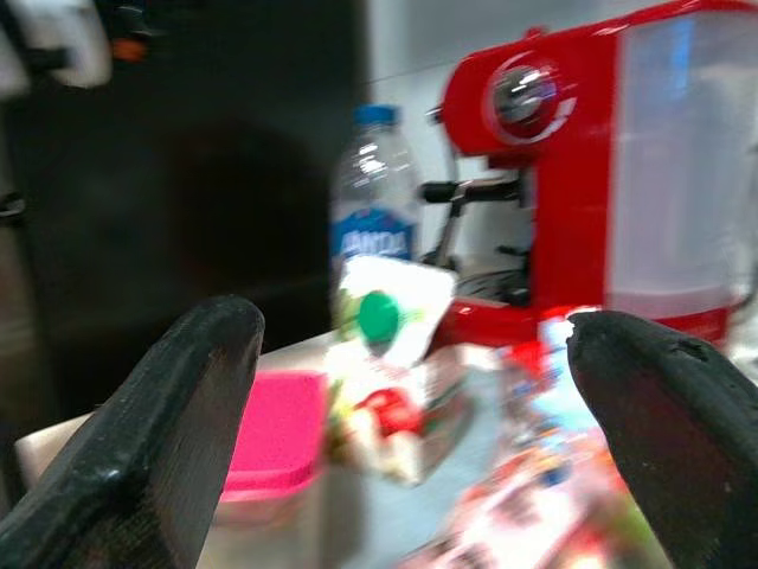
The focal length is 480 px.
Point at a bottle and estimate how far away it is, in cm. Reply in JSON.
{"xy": [374, 204], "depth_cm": 33.2}
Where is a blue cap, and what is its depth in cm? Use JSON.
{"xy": [367, 115], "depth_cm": 33.8}
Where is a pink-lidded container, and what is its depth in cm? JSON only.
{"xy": [267, 522], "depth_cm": 17.1}
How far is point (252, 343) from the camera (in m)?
0.095
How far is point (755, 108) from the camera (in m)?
0.358
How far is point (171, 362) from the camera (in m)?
0.068
